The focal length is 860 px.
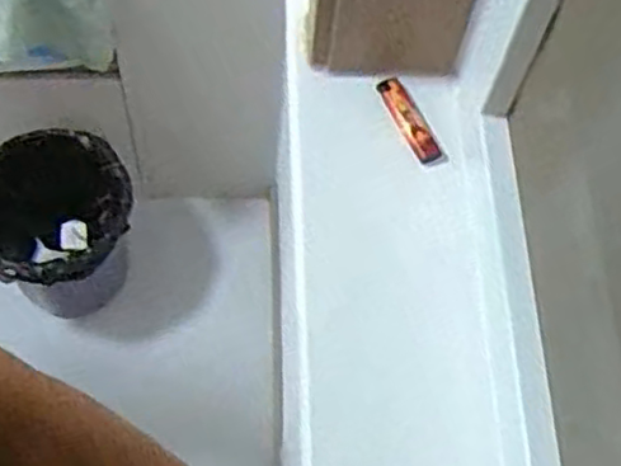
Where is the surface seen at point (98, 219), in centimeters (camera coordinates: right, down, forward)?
(-36.6, -2.4, 147.7)

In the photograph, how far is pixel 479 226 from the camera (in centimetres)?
72.7

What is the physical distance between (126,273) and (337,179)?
0.87 metres

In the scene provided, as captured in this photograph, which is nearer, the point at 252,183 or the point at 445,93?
the point at 445,93

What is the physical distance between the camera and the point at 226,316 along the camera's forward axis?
1582 mm

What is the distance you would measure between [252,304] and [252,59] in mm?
446

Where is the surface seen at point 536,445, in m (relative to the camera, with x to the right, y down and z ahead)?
(0.175, 0.165, 0.675)

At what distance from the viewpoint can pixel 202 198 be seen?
1.66 m

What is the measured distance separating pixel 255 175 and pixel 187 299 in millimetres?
270

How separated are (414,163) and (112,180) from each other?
0.80 metres

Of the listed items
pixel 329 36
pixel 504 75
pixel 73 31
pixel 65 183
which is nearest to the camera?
pixel 504 75

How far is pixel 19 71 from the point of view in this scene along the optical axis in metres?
1.31

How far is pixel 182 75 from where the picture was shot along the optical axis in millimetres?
1568

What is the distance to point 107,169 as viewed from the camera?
1421 millimetres

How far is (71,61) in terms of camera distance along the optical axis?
4.154ft

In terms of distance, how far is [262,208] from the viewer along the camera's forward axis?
1668mm

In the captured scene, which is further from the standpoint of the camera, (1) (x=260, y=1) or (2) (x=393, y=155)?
(1) (x=260, y=1)

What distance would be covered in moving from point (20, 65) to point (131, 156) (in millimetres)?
399

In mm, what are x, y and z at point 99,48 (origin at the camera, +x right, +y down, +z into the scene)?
(-301, -263, 1233)

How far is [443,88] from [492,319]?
0.632ft

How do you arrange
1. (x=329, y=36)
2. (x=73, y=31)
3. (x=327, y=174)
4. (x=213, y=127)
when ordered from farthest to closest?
(x=213, y=127) → (x=73, y=31) → (x=327, y=174) → (x=329, y=36)

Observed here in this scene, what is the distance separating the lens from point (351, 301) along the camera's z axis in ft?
2.62

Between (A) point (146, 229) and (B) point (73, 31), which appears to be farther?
(A) point (146, 229)
